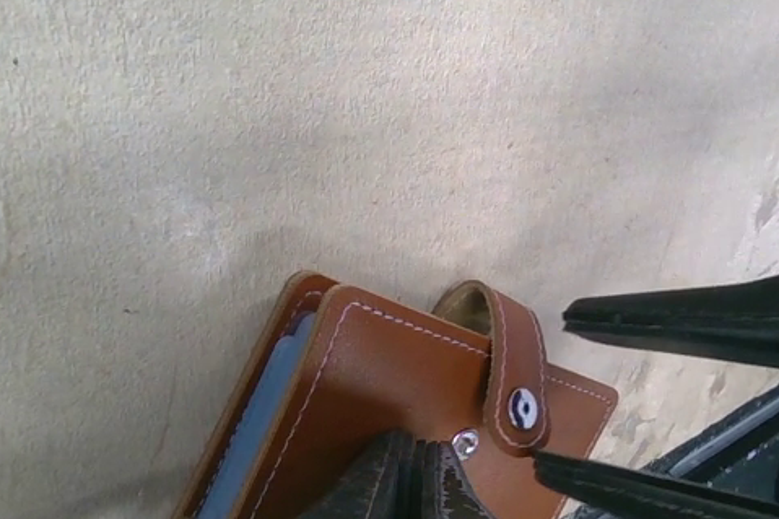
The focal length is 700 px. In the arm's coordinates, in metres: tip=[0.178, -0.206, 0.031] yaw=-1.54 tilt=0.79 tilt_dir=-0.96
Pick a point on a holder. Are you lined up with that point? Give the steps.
Holder: at (386, 381)
Where the gripper would land if lowered vertically: (345, 401)
Error right in the picture ~ -0.003 m
Error up in the picture ~ 0.015 m
Picture right, in the arm's axes = (cos(yaw), sin(yaw)) = (cos(-1.54), sin(-1.54)) = (0.031, -1.000)
Picture up, in the arm's axes = (-sin(yaw), cos(yaw)) = (1.000, 0.031)
Move = error right * picture right + error up * picture up = -0.003 * (0.031, -1.000) + 0.015 * (1.000, 0.031) = (0.015, 0.003) m
New position = tip + move = (0.178, -0.206) + (0.015, 0.003) = (0.193, -0.203) m
Length of the move = sqrt(0.015**2 + 0.003**2) = 0.015 m
Lined up (within 0.02 m)? 0.015 < 0.02, so yes
